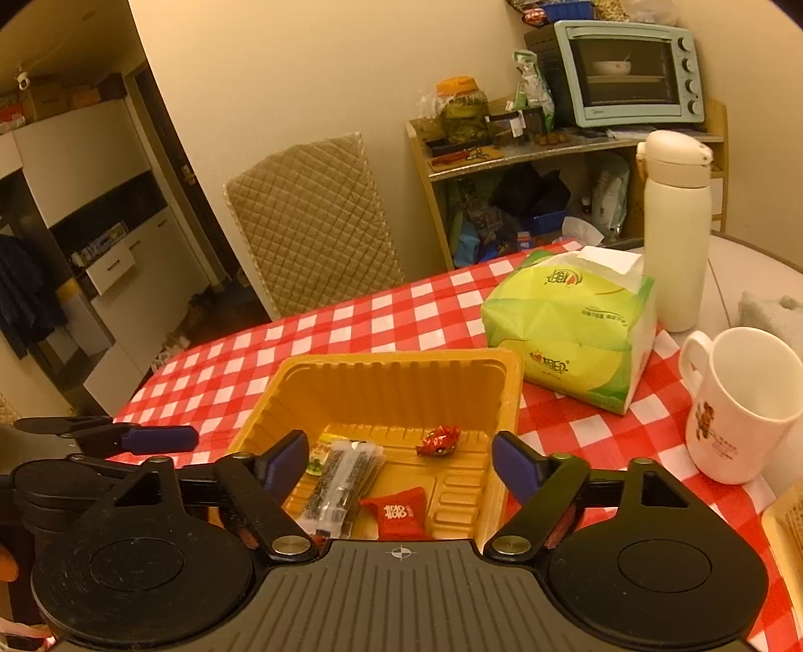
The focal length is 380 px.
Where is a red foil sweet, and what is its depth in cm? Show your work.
Position in the image: (439, 440)
Opposite edges: (421, 441), (457, 441)
Span in the image = 457 - 421 = 36 px
Actual span ≈ 2.8 cm
Distance = focal length × actual span / span in the image = 380 × 2.8 / 36 = 29.6 cm
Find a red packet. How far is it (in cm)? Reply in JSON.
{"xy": [399, 512], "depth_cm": 23.3}
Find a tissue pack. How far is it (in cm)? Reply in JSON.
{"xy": [572, 326], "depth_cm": 25.3}
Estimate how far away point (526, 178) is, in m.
1.031
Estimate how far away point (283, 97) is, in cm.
95.2
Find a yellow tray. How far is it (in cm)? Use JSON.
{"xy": [397, 374], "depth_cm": 30.3}
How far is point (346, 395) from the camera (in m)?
0.331
